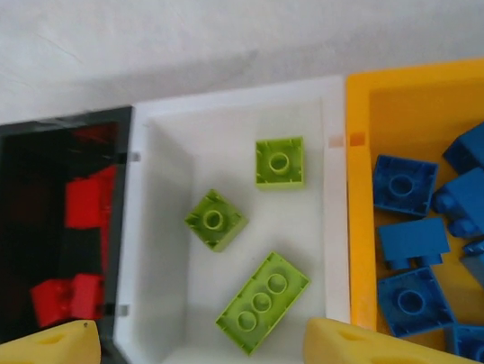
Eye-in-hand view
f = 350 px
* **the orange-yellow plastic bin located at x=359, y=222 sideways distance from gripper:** Right by 0.073 m
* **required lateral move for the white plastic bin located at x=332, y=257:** Right
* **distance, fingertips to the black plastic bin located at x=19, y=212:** 0.228 m
